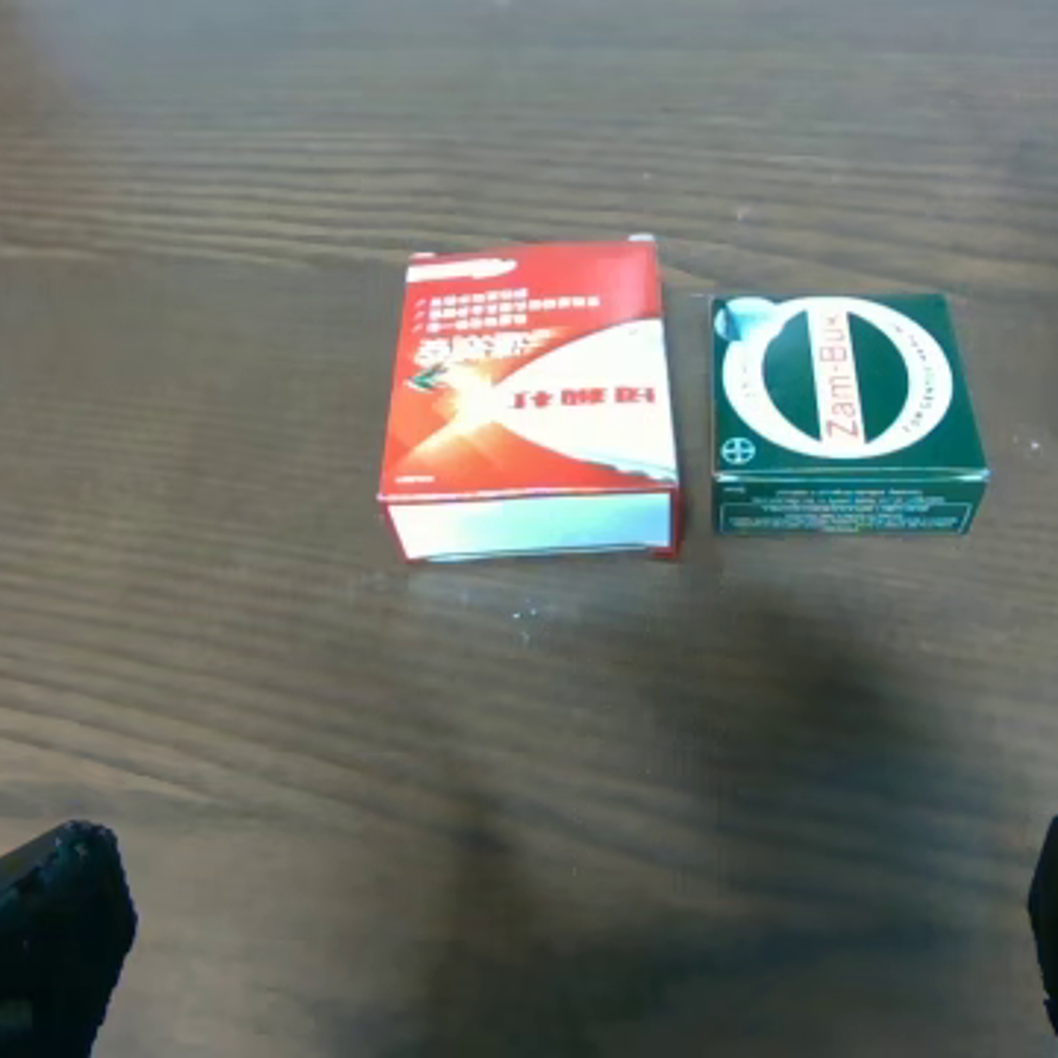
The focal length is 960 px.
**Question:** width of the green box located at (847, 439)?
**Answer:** 2.4 inches

